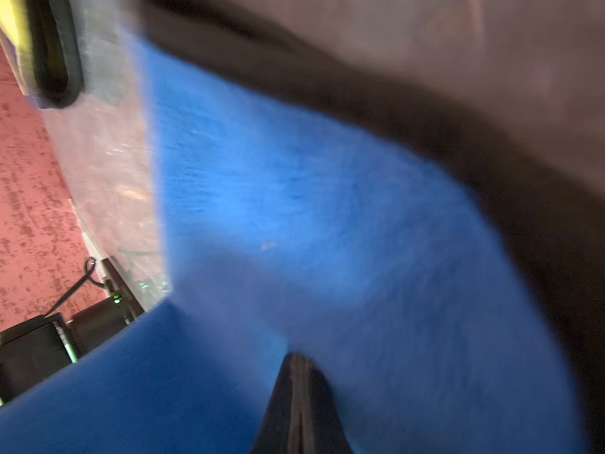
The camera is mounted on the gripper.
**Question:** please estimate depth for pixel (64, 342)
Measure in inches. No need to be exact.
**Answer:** It's 12 inches away.

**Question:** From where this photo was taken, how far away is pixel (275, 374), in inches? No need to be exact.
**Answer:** Looks like 4 inches.

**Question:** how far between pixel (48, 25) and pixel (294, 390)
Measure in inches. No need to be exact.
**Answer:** 9 inches

